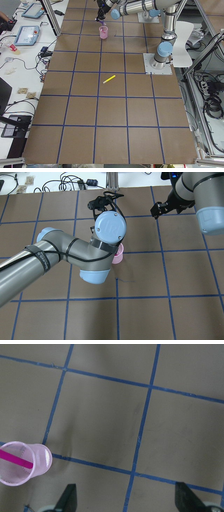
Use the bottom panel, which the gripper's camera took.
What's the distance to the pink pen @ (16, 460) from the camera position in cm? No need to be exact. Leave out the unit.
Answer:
35
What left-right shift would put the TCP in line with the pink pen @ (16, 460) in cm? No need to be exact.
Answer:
22 to the left
